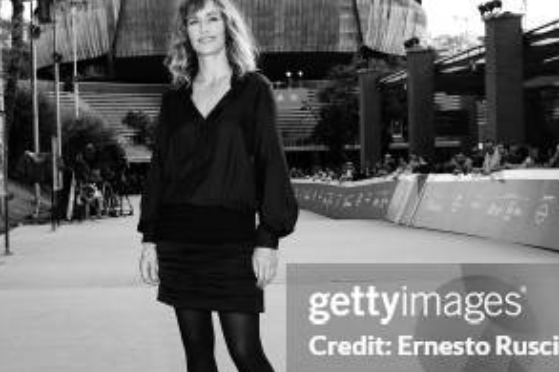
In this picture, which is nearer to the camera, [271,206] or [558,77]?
[271,206]

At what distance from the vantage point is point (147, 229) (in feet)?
12.3

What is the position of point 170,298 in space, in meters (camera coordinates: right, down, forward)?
(-0.42, 0.44, 3.73)

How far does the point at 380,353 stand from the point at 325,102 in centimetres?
6378

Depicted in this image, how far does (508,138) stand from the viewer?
32.9 meters

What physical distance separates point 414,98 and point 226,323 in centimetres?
3713

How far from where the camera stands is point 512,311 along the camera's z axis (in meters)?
8.76

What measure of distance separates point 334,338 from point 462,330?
0.96 metres

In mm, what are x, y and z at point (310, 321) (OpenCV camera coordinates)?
(253, 1149, 8281)

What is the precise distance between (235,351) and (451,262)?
925 centimetres

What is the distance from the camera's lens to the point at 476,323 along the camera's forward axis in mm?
7959

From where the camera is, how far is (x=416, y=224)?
20.7 m

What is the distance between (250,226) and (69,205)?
24838 millimetres

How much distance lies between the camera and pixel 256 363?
370cm

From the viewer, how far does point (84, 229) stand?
23.5m

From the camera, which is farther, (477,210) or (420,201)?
(420,201)

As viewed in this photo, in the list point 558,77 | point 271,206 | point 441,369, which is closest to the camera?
point 271,206

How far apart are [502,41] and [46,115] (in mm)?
27347

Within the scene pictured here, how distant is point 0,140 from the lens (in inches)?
606

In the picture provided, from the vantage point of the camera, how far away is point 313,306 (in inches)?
364

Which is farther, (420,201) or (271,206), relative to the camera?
(420,201)

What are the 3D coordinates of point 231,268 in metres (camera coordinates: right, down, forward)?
(-0.18, 0.31, 3.63)

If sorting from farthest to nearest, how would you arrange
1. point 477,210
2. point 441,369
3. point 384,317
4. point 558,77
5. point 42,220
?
point 558,77 > point 42,220 > point 477,210 > point 384,317 > point 441,369
